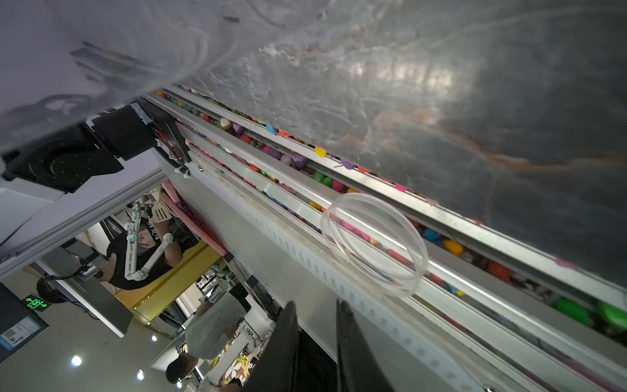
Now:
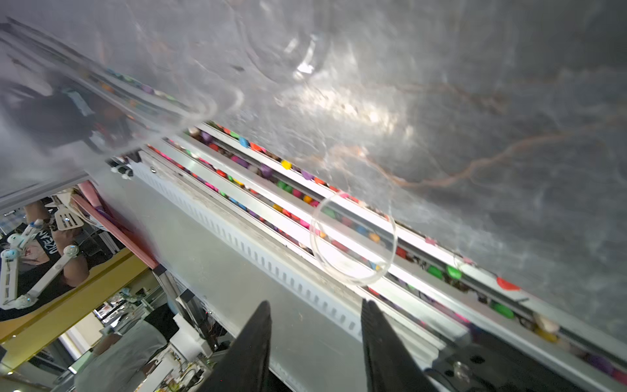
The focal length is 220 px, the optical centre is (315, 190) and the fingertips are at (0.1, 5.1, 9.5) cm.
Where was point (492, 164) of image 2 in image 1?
out of view
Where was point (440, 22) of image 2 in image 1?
out of view
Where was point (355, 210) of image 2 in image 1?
[423, 209]
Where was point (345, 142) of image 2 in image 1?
[399, 103]
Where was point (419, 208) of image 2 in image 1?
[559, 213]
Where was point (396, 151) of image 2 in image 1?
[503, 104]
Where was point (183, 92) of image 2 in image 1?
[203, 81]
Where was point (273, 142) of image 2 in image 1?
[296, 123]
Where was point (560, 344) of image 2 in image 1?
out of view
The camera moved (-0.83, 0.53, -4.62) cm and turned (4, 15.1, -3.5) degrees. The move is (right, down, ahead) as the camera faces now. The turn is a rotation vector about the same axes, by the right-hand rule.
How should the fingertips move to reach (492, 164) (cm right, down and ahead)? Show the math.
Match in image 1: out of view, so can't triangulate
Depth ≈ 9.5 cm
Right of the camera = (x - centre x) · depth / focal length = (492 - 315) · 9.5 / 220 = 7.6 cm
Down from the camera = (y - centre y) · depth / focal length = (164 - 190) · 9.5 / 220 = -1.1 cm
From the fingertips = (right, down, depth) - fingertips = (7.6, -1.1, 9.5) - (0.1, 5.1, 9.5) = (7.5, -6.2, 0.0) cm
Is that point where the fingertips would close? no
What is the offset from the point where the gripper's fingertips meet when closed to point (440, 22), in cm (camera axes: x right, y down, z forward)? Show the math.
Match in image 1: out of view, so can't triangulate
Depth ≈ 8.2 cm
Right of the camera ≈ 4.7 cm
Down from the camera ≈ -5.8 cm
From the fingertips = (right, down, depth) - fingertips = (4.7, -5.8, 8.2) - (0.1, 5.1, 9.5) = (4.6, -10.9, -1.3) cm
Is that point where the fingertips would close? no
